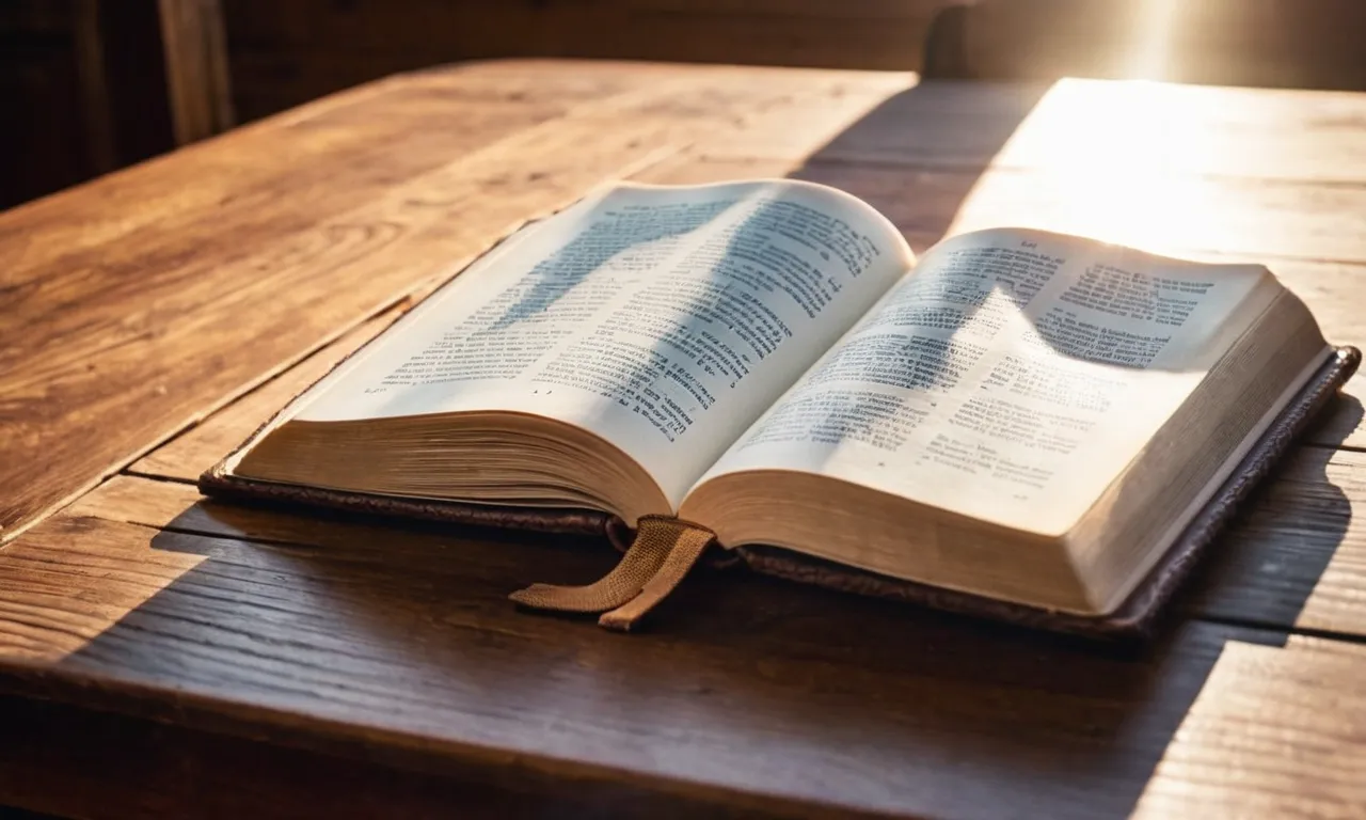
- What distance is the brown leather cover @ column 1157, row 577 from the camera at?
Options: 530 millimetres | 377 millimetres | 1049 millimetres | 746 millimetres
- 530 millimetres
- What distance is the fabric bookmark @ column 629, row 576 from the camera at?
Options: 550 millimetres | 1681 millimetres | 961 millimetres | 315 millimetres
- 550 millimetres
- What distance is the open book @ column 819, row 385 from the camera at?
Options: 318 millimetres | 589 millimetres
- 589 millimetres
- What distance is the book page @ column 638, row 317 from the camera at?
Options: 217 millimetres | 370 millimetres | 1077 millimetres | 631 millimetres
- 631 millimetres
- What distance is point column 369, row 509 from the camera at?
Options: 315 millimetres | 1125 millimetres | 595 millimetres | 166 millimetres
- 595 millimetres
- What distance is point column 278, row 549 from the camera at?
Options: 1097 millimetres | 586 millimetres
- 586 millimetres
